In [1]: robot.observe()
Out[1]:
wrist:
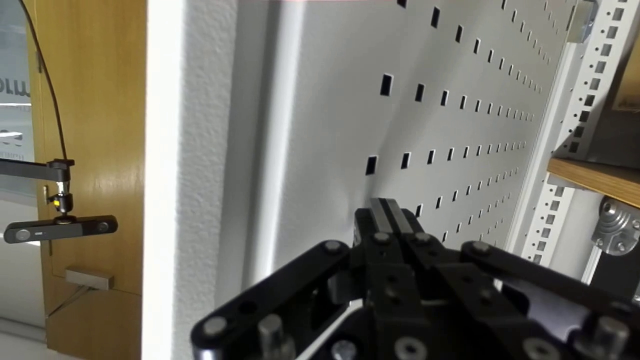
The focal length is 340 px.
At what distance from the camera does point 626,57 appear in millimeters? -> 522 millimeters, roughly.
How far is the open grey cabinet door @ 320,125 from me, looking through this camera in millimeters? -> It's roughly 128 millimeters from the lens.
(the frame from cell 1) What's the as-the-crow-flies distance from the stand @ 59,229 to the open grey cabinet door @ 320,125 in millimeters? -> Approximately 710 millimeters.
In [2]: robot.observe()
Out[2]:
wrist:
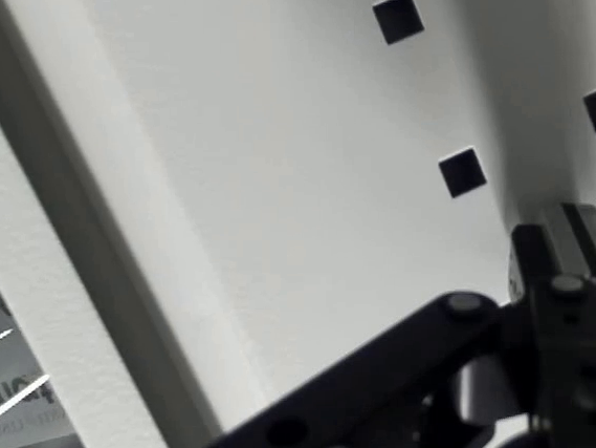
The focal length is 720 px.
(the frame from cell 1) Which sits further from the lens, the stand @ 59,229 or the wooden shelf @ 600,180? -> The stand sits farther back.
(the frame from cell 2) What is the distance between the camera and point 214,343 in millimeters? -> It's roughly 194 millimeters from the lens.
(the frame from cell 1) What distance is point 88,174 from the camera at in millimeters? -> That's 1575 millimeters.
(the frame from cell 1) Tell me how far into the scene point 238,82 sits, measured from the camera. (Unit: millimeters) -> It's 101 millimeters away.
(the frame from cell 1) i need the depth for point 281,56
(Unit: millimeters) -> Around 110 millimeters.
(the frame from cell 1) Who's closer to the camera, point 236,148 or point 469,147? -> Point 236,148 is closest.
